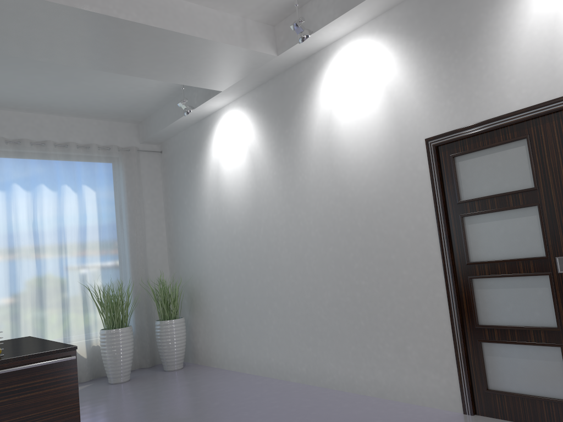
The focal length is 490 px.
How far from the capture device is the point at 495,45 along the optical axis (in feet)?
10.9

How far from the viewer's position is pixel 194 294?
21.7ft

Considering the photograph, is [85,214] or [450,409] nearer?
[450,409]

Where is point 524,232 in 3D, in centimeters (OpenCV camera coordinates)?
(161, 14, 324)

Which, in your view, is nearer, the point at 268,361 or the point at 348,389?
the point at 348,389

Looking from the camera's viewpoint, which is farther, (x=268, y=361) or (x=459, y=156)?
(x=268, y=361)

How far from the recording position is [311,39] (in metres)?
4.42

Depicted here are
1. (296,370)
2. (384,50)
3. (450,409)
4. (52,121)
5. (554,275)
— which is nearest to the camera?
(554,275)

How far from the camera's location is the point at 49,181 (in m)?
6.26

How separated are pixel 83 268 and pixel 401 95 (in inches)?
182

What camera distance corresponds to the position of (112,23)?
3.77 metres

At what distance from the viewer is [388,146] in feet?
13.3

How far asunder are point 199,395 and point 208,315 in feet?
4.99

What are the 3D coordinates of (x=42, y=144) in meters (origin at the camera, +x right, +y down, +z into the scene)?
(-3.09, -0.86, 6.30)

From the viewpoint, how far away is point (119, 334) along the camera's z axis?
5.89 m

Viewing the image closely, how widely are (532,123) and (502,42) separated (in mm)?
603

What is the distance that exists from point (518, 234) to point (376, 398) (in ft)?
6.13

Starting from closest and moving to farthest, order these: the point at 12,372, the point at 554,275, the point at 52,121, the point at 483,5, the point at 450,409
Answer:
the point at 12,372, the point at 554,275, the point at 483,5, the point at 450,409, the point at 52,121

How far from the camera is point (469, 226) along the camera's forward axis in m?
3.54

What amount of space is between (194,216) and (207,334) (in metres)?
1.56

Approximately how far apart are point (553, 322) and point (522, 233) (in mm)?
592

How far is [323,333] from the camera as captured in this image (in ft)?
15.4

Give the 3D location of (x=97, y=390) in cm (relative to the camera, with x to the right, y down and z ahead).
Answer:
(-213, 207, 563)
